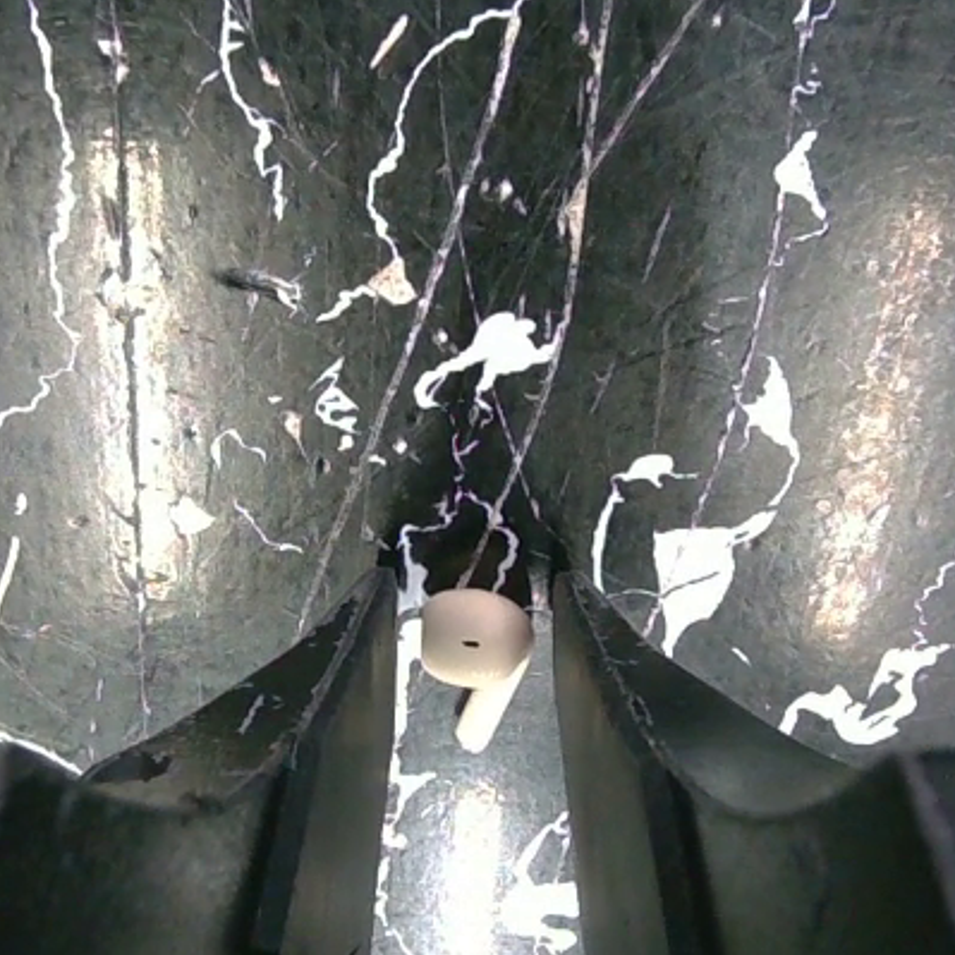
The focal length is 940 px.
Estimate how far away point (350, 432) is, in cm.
14.2
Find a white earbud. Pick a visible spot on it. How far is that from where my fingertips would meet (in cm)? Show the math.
Where the fingertips would meet: pixel (472, 589), depth ≈ 14.9 cm
White earbud: pixel (477, 635), depth ≈ 14.3 cm
Forward = object depth − fingertip depth = 14.3 − 14.9 = -0.6 cm
Right of the fingertips ≈ 0.1 cm
Down from the fingertips ≈ 0.6 cm
Straight-line distance = √(forward² + right² + down²) = √((-0.6)² + 0.1² + 0.6²) = 0.9 cm
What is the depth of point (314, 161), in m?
0.126
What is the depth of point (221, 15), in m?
0.119
